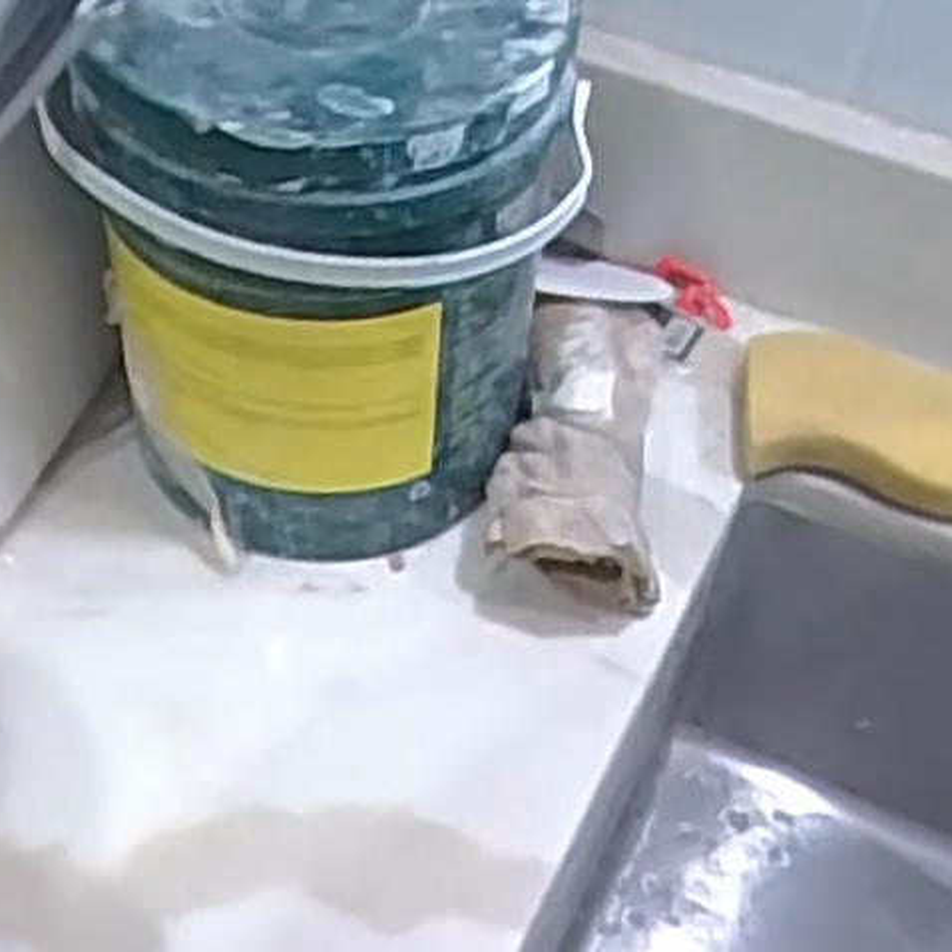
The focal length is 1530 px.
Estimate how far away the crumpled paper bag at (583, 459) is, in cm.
64.2
